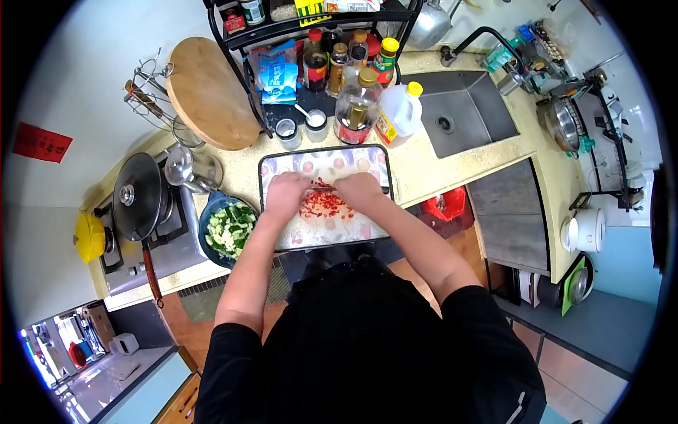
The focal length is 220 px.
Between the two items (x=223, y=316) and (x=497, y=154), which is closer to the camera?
(x=223, y=316)

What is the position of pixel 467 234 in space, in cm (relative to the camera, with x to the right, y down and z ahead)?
(108.1, 13.1, 156.1)

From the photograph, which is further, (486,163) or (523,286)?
(523,286)

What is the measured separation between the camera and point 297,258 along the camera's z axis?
1.462 metres

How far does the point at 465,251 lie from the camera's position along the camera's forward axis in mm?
1628

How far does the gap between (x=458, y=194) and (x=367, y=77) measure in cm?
119.3

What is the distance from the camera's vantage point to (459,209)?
1.280m

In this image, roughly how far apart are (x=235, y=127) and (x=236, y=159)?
221mm

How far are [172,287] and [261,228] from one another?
54.6 cm

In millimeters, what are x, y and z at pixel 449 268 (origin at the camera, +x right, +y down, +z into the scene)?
(199, 86, 341)

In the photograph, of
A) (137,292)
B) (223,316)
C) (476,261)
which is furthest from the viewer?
(476,261)

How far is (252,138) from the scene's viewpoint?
19.30 inches

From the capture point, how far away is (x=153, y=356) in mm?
1133

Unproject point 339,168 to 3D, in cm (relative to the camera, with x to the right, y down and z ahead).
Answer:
(0.6, -14.9, 63.3)

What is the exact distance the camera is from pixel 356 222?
62.8 cm

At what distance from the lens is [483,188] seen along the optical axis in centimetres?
136.4

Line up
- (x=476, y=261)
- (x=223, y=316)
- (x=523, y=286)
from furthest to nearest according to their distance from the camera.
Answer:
(x=476, y=261)
(x=523, y=286)
(x=223, y=316)

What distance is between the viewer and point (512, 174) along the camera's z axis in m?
1.006

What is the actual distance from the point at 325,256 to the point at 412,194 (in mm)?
911

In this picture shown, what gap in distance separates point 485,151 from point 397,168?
0.408 metres

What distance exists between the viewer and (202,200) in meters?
0.625

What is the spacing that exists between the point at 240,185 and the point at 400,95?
530 millimetres

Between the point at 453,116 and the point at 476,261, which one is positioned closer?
the point at 453,116
